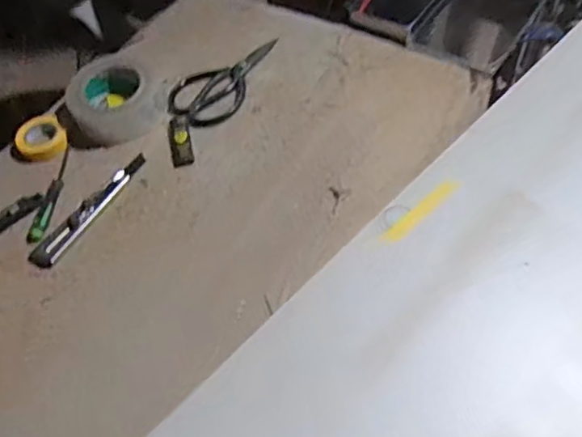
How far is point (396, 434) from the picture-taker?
0.545m

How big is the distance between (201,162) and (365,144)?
205 mm

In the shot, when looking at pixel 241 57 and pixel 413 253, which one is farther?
pixel 241 57

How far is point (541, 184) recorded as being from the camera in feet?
2.289

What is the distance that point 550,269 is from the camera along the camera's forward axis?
2.075ft

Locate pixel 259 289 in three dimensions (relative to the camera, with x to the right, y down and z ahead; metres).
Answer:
(-0.033, 0.075, 0.654)

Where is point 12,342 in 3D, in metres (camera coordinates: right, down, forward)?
(-0.287, 0.128, 0.637)

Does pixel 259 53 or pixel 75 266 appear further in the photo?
pixel 259 53

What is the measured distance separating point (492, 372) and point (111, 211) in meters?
0.452

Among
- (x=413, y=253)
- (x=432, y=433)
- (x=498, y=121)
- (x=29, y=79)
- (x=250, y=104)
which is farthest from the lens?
(x=29, y=79)

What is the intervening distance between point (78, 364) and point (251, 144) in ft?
1.097

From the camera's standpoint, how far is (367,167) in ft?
2.443

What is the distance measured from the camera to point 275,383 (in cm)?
56.8

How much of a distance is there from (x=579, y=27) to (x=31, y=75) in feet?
6.427

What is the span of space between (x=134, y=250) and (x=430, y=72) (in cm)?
45.8

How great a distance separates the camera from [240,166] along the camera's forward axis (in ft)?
2.493

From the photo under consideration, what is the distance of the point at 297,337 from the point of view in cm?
59.1

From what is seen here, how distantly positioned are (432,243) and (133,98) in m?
0.427

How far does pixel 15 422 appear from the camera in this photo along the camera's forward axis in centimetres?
58.0

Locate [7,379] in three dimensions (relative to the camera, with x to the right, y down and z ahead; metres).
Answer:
(-0.280, 0.159, 0.612)

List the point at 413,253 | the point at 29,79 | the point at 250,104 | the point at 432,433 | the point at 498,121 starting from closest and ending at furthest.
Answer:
1. the point at 432,433
2. the point at 413,253
3. the point at 498,121
4. the point at 250,104
5. the point at 29,79

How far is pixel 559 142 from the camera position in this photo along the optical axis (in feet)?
2.416
